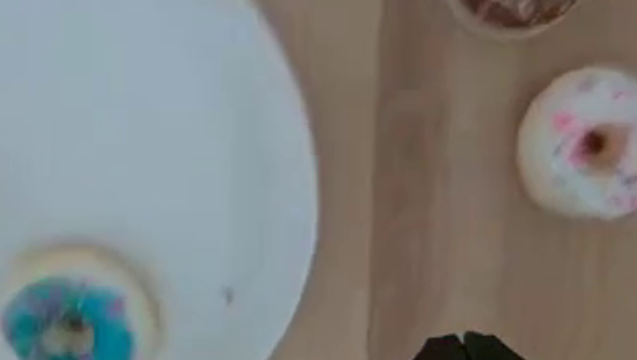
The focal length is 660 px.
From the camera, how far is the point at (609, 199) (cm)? It's about 20.3 cm away.
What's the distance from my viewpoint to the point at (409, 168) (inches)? It's about 8.8 in away.
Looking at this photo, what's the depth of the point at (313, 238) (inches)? I'd estimate 8.2 in.
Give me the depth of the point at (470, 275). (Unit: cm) 23.3 cm from the camera.
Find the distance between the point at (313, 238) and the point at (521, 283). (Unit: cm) That's roughly 8.2 cm.
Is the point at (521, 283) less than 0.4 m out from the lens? yes
